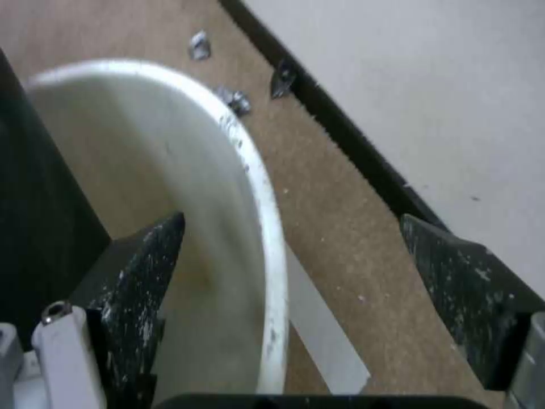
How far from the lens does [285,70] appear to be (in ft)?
1.76

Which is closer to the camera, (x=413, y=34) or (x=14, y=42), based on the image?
(x=413, y=34)

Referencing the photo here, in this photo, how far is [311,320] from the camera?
39.2 centimetres

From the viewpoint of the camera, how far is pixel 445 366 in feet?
1.12

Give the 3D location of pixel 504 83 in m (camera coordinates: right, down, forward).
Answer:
(0.191, -0.075, 0.223)

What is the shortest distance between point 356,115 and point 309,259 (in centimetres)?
18.6

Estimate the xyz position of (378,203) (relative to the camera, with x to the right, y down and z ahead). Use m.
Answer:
(0.174, -0.001, 0.450)

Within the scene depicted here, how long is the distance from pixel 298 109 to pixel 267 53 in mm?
127

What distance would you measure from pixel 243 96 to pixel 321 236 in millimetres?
270

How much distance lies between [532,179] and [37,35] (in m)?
1.01

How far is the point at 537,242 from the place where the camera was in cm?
25.3

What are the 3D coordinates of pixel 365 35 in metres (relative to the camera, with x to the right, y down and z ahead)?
(0.115, -0.157, 0.338)

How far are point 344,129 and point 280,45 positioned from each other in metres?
0.19

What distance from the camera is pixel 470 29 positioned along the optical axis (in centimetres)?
23.0

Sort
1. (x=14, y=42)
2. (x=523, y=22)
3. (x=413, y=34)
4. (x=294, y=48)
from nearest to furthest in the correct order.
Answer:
1. (x=523, y=22)
2. (x=413, y=34)
3. (x=294, y=48)
4. (x=14, y=42)

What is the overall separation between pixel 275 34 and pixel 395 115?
0.951 ft

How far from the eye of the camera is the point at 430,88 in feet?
0.95

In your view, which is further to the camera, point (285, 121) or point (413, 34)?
point (285, 121)

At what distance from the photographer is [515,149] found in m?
0.24

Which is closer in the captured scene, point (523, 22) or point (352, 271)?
point (523, 22)

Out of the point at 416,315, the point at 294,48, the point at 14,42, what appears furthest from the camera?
the point at 14,42

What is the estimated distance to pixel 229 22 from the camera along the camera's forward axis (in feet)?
2.14

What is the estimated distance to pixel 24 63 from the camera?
67.5cm
